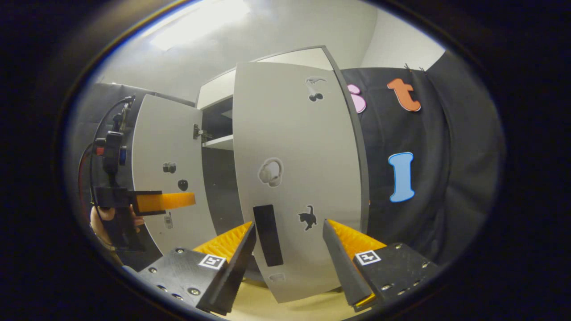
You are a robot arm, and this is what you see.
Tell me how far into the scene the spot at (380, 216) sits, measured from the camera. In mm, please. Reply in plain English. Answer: The distance from the camera to the spot at (380, 216) is 634 mm.
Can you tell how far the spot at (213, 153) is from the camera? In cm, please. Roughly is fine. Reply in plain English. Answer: Seen from the camera, the spot at (213, 153) lies at a depth of 53 cm.
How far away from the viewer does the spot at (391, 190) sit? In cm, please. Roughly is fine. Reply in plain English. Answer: The estimated depth of the spot at (391, 190) from the camera is 62 cm.
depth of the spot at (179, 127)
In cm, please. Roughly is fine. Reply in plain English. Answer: The range from the camera to the spot at (179, 127) is 36 cm.
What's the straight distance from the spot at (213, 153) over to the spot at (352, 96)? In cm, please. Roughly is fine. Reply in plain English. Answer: Taking depth into account, the spot at (213, 153) and the spot at (352, 96) are 83 cm apart.
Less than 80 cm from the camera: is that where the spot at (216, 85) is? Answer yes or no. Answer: Yes.
